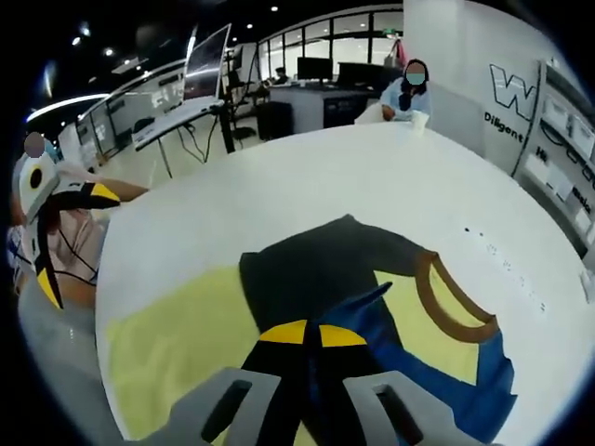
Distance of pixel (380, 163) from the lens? From where the picture was taken, pixel (380, 163) is about 38.7cm away.
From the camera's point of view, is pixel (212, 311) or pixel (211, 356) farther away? Given pixel (211, 356) and pixel (212, 311), the farther one from the lens is pixel (212, 311).
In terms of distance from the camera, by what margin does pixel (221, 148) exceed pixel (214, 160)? Depth-wise, pixel (221, 148) exceeds pixel (214, 160) by 197.5cm.
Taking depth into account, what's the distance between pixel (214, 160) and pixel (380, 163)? The vector from pixel (214, 160) to pixel (380, 163) has a length of 38.9cm.
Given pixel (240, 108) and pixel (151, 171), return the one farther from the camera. Of pixel (240, 108) and pixel (151, 171), the camera is farther from pixel (240, 108).
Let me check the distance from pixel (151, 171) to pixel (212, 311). In the real scene, pixel (151, 171) and pixel (212, 311) are separated by 331.7cm, point to point.
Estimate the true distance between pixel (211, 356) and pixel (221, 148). Pixel (211, 356) and pixel (221, 148) are 283.6cm apart.
